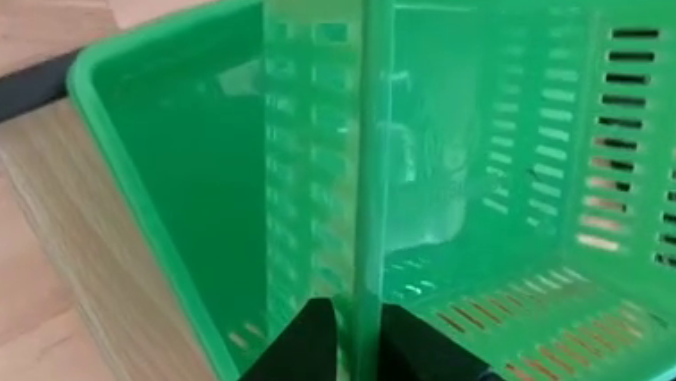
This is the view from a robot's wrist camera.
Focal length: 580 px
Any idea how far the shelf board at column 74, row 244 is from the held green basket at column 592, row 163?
Approx. 7.5 in.
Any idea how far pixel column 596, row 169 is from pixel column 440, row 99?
Approx. 2.6 in.
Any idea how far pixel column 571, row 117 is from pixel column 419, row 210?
Approx. 2.7 in.
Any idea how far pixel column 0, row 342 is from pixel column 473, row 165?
Approx. 10.6 in.
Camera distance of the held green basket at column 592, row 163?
Approx. 8.7 in.
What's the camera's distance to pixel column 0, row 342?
Approx. 12.0 in.
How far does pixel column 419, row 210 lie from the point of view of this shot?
Approx. 8.2 in.
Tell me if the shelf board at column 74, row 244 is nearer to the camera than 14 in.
Yes.
